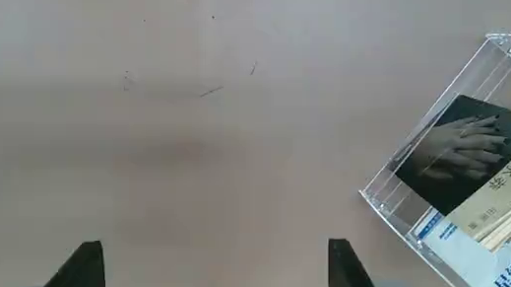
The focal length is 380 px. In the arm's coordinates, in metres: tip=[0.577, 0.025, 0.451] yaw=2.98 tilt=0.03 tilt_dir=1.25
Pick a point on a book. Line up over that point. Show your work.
Book: pixel (480, 163)
Spot straight below the gripper: (237, 101)
Gap right in the picture ~ 0.309 m
Gap up in the picture ~ -0.066 m
Picture right, in the arm's axes = (cos(yaw), sin(yaw)) = (cos(2.98), sin(2.98)) = (-0.987, 0.161)
Picture up, in the arm's axes = (-sin(yaw), cos(yaw)) = (-0.161, -0.987)
Move = gap right * picture right + gap up * picture up = 0.309 * (-0.987, 0.161) + (-0.066) * (-0.161, -0.987) = (-0.294, 0.115) m
Target = tip + move = (0.577, 0.025) + (-0.294, 0.115) = (0.283, 0.140) m
Distance to move = sqrt((-0.294)**2 + 0.115**2) = 0.316 m
Lined up to begin with (within 0.02 m)? 0.316 >= 0.02, so no
